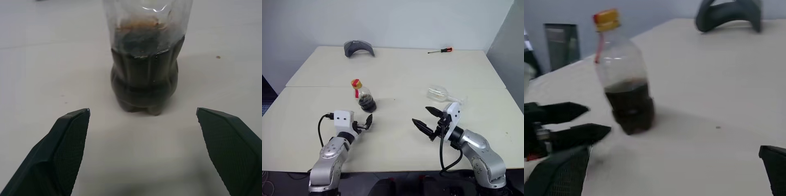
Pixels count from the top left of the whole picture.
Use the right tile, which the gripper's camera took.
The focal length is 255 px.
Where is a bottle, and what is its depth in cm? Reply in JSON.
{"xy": [624, 85], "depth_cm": 30.5}
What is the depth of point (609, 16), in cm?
27.6
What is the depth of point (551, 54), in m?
0.867
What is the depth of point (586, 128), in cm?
28.8
